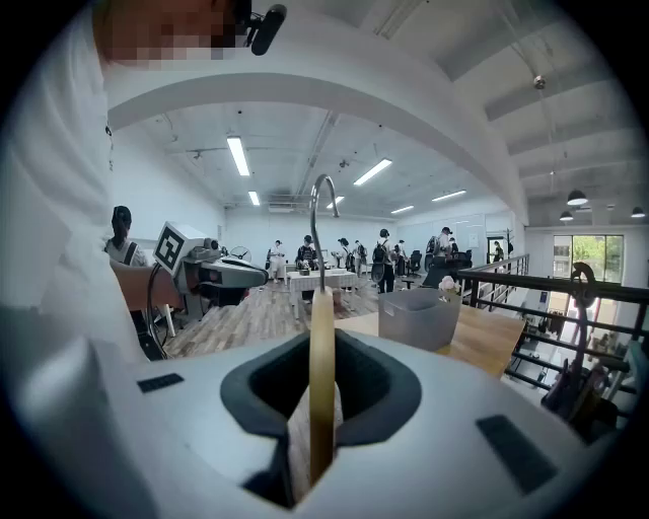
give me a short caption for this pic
a wrist camera view of a big white room with wood-look flooring and several people standing around in the background.

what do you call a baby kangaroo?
a joey

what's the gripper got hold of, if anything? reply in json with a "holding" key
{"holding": "wooden hanger with a metal hook"}

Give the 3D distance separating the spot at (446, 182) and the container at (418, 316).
I'd say 5.92 m.

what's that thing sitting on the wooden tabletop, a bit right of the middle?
a grey open-topped bin

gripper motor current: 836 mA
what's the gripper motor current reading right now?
the gripper motor is drawing 836 mA.

